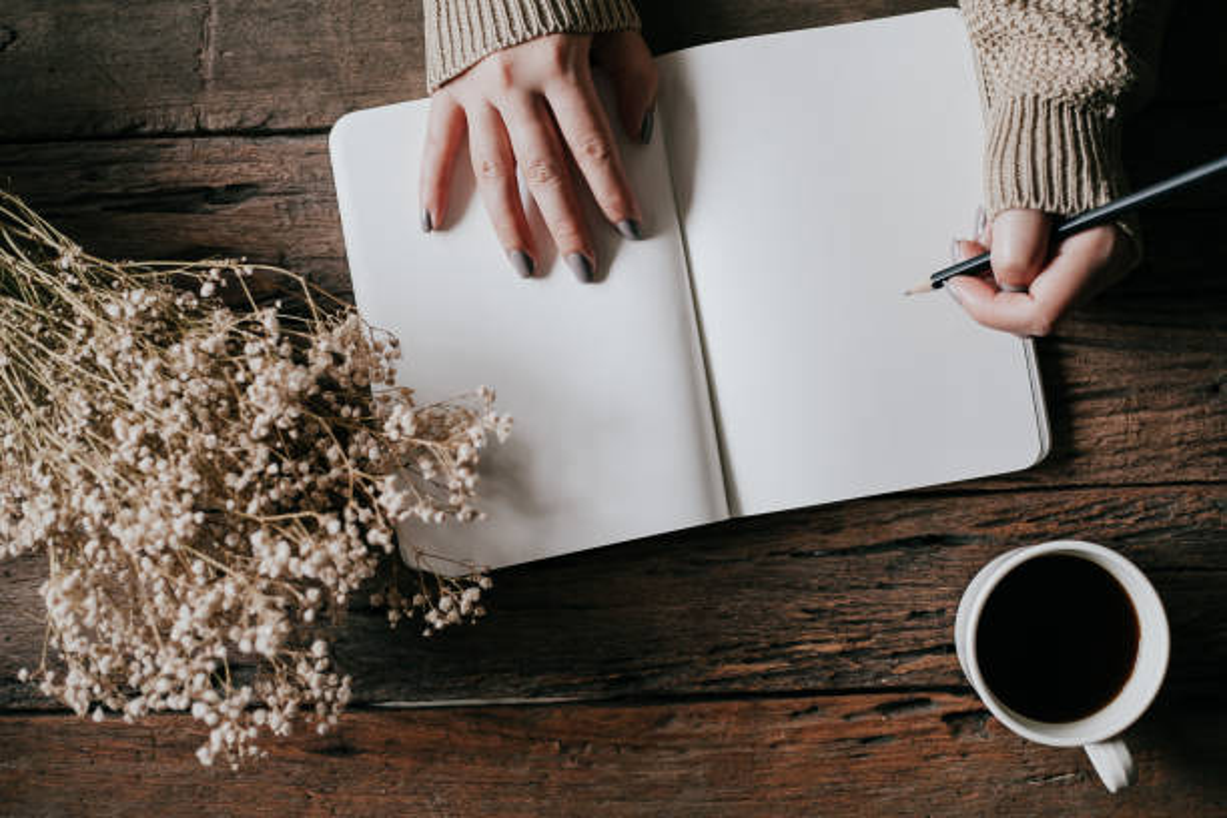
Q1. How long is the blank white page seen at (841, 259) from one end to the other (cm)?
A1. It measures roughly 20.7cm.

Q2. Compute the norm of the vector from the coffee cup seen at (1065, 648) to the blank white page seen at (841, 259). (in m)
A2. Roughly 0.197m in a straight line.

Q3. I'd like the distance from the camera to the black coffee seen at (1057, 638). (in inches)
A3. The camera is 18.3in from the black coffee seen at (1057, 638).

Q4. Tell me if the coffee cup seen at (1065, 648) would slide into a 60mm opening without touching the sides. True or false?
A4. False

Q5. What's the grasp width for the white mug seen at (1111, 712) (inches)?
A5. The white mug seen at (1111, 712): about 3.4in.

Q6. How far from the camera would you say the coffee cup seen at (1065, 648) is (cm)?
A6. The depth is 46.7cm.

